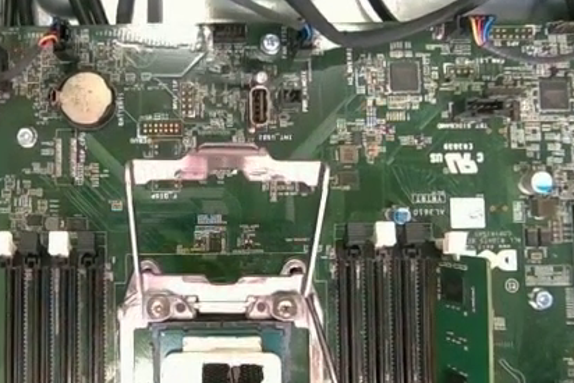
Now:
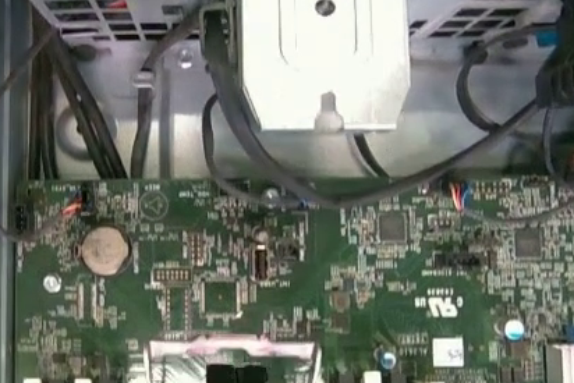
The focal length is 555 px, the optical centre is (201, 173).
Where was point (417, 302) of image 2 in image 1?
[432, 158]
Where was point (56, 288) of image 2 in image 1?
[31, 143]
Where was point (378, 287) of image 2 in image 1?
[389, 141]
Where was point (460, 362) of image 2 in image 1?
[481, 224]
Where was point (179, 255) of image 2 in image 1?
[168, 106]
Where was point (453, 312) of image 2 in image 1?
[473, 169]
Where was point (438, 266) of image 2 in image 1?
[455, 118]
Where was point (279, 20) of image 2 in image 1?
out of view
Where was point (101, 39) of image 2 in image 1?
out of view
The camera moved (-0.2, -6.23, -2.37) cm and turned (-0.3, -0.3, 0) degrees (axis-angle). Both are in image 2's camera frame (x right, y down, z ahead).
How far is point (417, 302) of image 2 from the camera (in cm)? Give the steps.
Same point in image 1: (432, 158)
Lens distortion: small
With the camera's turn undone = (432, 158) rotated by (0.3, 0.3, 0) degrees = (435, 155)
Shift in y = 155 - 302 = -147 px
Pixels from centre = 155 - 173 = -18 px
Depth = (focal length * move down - pixels from centre * move ahead) / shift = (555 * (-6.23) - (-18) * (-2.37)) / (-147) = (-3457.65 - 42.66) / (-147) = -3500.31 / (-147) = 23.8 cm
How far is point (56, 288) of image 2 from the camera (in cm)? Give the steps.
Same point in image 1: (31, 143)
Lens distortion: small
With the camera's turn undone = (31, 143) rotated by (0.3, 0.3, 0) degrees = (34, 140)
Shift in y = 140 - 288 = -148 px
Pixels from centre = 140 - 173 = -33 px
Depth = (focal length * move down - pixels from centre * move ahead) / shift = (555 * (-6.23) - (-33) * (-2.37)) / (-148) = (-3457.65 - 78.21) / (-148) = -3535.86 / (-148) = 23.9 cm
